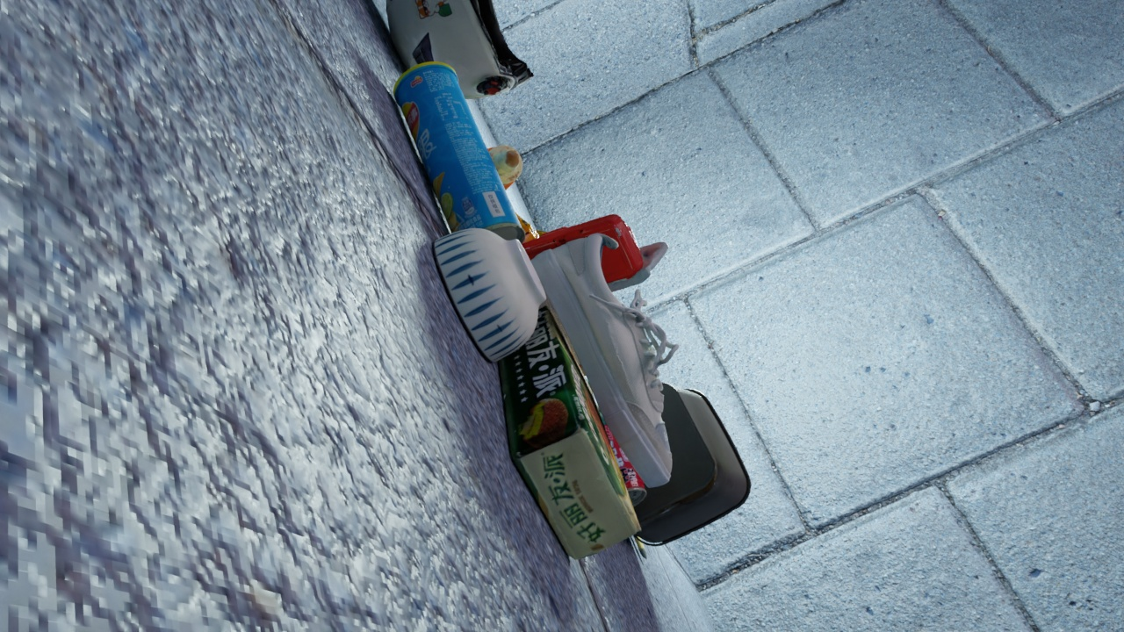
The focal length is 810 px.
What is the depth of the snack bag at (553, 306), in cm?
117.3
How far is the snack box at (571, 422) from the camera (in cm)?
70.5
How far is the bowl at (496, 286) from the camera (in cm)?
68.9
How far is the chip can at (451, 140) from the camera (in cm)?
82.8
